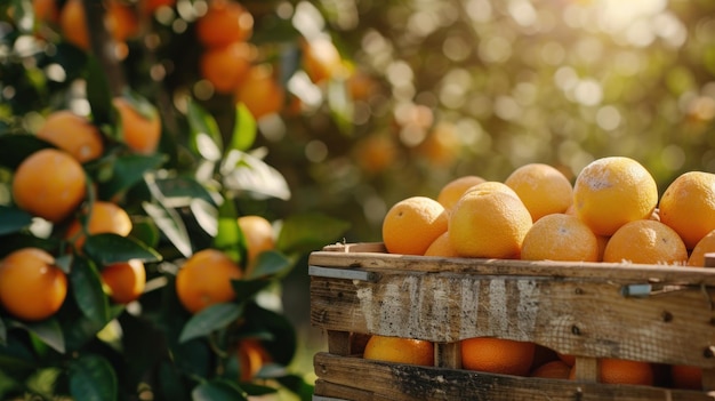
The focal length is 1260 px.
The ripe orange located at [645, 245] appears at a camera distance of 1.104 m.
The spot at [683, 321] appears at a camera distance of 1.038 m.
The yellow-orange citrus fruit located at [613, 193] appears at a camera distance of 1.141 m.
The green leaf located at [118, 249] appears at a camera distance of 1.407 m.
